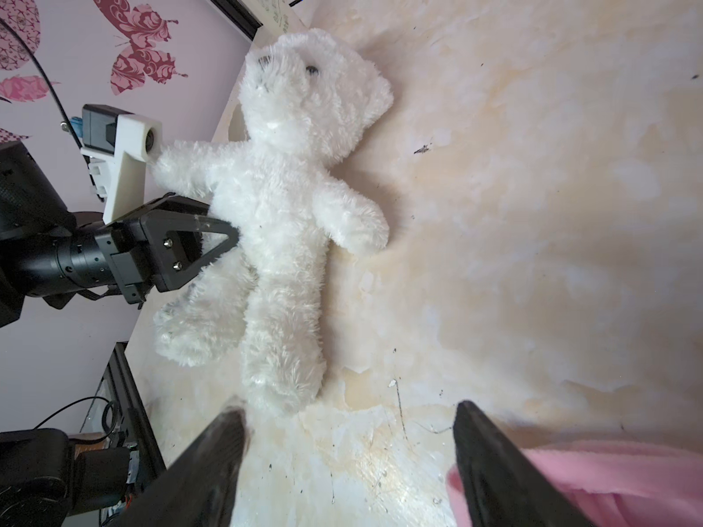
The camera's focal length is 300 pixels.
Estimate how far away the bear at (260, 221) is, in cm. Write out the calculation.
Physical size ≈ 29.6 cm
Edges: (195, 365), (343, 44)
Size in pixels = √((343 - 195)² + (365 - 44)²) = 353 px
Depth = focal length · physical size / size in pixels = 300 · 29.6 / 353 = 25.2 cm
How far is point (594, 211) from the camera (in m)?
0.17
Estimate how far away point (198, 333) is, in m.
0.25
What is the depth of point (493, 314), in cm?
18.4
